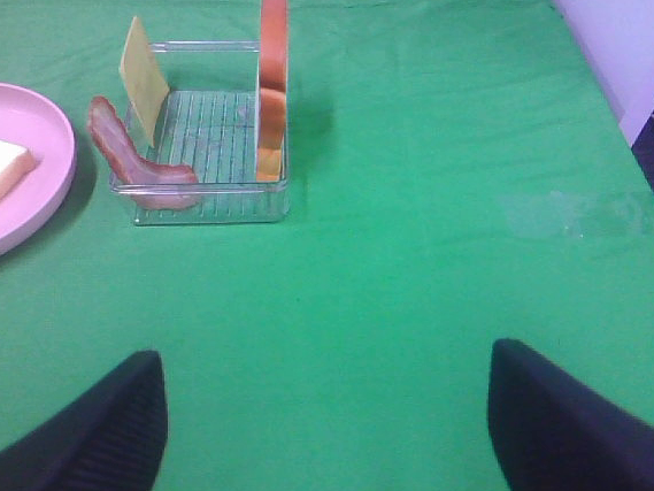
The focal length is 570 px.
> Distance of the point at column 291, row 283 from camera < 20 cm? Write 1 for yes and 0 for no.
0
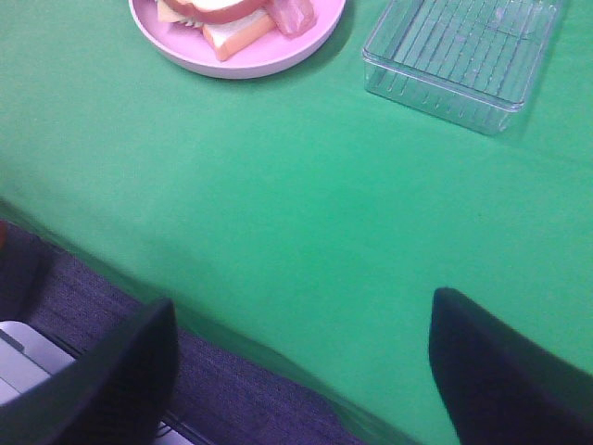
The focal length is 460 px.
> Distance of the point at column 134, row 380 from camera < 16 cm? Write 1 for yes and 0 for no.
1
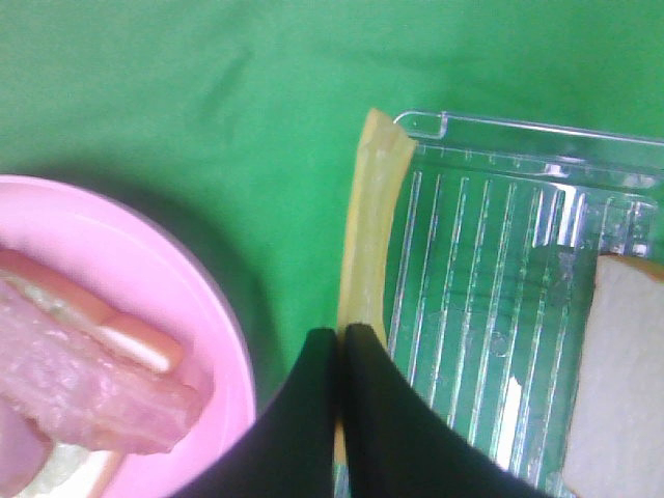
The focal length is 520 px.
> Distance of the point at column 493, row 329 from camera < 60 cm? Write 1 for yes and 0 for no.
1
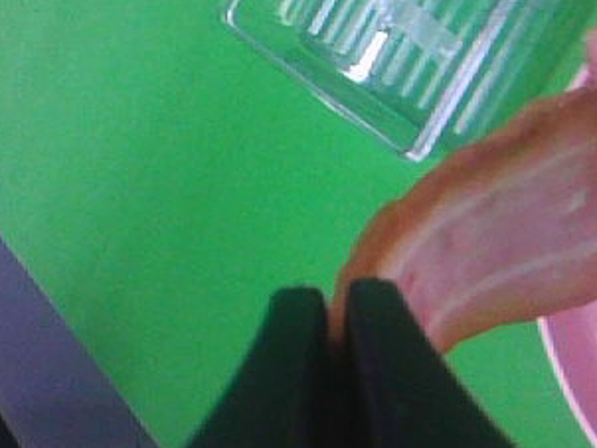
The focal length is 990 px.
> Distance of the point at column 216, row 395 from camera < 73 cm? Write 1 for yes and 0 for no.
1
